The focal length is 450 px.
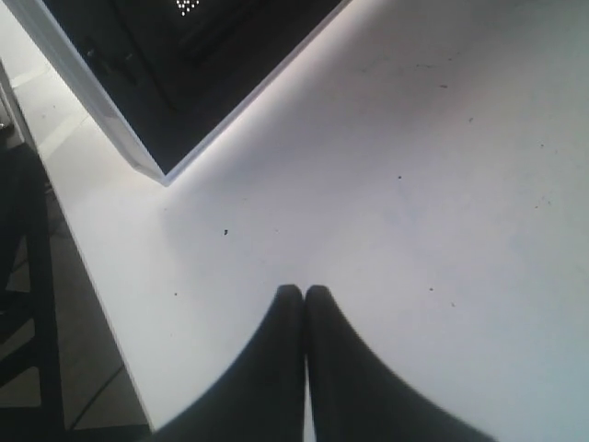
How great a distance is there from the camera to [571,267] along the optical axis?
20.6cm

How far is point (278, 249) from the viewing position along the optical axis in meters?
0.246

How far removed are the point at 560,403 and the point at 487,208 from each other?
0.097 metres

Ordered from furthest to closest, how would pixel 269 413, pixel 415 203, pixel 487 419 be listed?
pixel 415 203 → pixel 487 419 → pixel 269 413

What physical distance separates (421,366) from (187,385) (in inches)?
4.09

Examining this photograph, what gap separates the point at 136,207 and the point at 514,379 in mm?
228

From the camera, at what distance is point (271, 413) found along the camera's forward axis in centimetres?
6.4

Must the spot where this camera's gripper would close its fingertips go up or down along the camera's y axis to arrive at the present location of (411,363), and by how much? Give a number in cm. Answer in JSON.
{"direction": "down", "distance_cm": 3.5}

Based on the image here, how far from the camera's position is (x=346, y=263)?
23.1cm

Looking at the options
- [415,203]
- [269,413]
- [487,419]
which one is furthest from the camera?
[415,203]

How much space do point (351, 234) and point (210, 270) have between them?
0.258 ft

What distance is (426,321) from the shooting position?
0.667ft

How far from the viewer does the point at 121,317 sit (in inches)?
9.46

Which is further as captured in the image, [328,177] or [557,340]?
[328,177]

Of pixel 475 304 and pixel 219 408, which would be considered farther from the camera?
pixel 475 304

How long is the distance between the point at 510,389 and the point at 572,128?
159 mm

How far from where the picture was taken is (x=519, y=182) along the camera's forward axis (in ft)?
0.797

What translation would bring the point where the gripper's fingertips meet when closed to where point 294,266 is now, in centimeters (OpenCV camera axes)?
(-0.1, 0.1, 11.7)

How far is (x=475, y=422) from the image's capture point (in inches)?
6.85

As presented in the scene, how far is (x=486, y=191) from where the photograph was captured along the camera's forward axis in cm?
24.4

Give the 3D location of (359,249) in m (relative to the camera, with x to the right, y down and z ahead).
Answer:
(0.034, 0.025, 0.236)

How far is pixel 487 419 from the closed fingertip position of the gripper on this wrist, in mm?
102

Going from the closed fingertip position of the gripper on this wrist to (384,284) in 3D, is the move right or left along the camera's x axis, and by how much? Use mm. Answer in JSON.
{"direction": "right", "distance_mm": 42}

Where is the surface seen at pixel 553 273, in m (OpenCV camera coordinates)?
(0.117, 0.033, 0.206)

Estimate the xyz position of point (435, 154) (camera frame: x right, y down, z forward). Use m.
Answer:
(0.084, -0.027, 0.268)

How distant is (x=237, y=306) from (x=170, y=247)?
62 millimetres
